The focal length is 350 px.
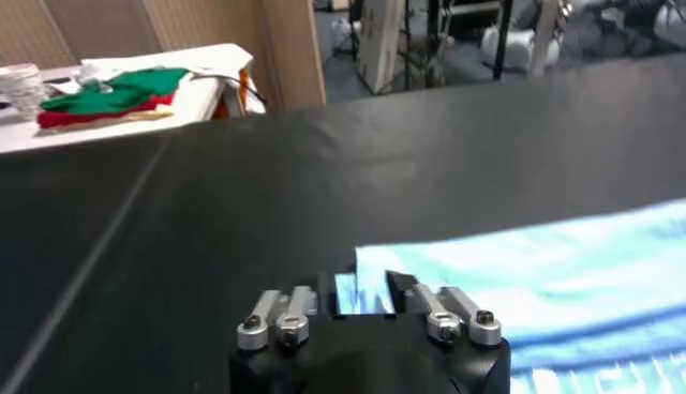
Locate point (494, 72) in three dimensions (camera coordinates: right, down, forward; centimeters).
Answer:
(103.8, -86.5, 240.9)

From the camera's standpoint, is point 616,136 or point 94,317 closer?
point 94,317

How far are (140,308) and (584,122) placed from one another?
647mm

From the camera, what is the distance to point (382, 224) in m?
0.39

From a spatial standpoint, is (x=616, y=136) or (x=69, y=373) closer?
(x=69, y=373)

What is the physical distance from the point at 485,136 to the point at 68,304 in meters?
0.55

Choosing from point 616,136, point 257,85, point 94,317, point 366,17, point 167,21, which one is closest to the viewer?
point 94,317

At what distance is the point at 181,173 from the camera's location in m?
0.50

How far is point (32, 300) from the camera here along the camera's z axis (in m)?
0.33

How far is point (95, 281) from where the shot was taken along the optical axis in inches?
13.65

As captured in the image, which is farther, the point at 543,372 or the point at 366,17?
the point at 366,17

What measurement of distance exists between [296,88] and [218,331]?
1522mm

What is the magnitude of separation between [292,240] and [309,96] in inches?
51.45

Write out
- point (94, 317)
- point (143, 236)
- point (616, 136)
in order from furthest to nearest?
1. point (616, 136)
2. point (143, 236)
3. point (94, 317)

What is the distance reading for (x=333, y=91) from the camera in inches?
125.68

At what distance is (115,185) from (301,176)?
0.26 m

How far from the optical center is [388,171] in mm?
473

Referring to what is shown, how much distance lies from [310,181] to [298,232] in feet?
0.33

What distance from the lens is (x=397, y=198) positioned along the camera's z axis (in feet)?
1.39

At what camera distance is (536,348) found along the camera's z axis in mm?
240

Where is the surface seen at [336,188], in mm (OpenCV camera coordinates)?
(-10, -11, 448)

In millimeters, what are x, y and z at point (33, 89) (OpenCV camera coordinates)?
(-596, -208, 668)

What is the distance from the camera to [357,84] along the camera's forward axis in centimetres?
332.5
